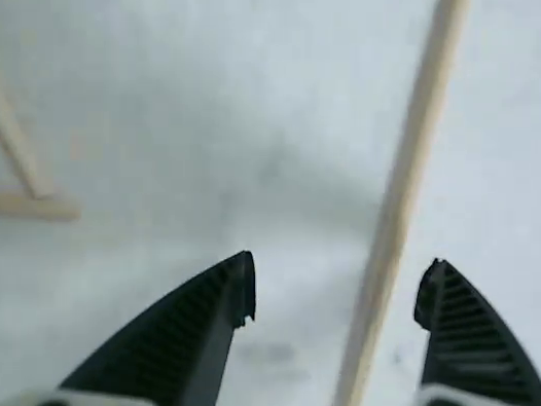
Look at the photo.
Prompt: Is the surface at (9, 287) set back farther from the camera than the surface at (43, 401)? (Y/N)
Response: Y

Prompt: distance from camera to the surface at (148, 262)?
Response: 15.6 cm

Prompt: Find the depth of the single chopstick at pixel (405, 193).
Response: 16.0 cm

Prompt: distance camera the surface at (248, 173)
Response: 15.2 cm

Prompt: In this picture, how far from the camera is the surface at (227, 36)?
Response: 14.1 cm

